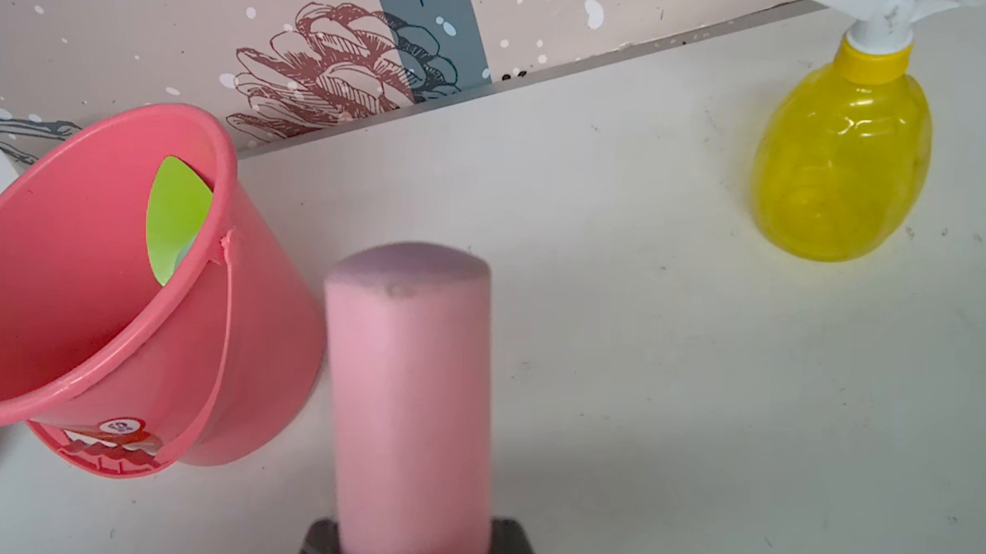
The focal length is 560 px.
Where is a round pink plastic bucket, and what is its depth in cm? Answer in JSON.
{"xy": [146, 374], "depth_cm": 30.0}
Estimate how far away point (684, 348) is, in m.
0.366
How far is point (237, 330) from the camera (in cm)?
32.3
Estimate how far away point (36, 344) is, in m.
0.394
